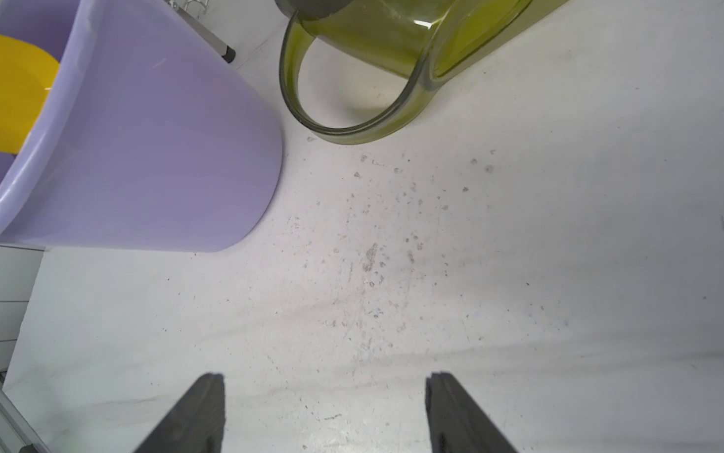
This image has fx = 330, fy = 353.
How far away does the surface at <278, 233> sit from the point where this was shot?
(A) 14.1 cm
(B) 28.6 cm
B
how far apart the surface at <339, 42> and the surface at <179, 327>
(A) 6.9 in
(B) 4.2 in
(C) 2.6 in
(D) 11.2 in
D
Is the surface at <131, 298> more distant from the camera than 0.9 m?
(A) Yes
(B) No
B
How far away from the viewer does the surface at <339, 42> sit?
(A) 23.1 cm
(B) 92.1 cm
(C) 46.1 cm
A
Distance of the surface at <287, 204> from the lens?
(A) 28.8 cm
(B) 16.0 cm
A
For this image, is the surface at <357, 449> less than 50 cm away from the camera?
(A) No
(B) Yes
B
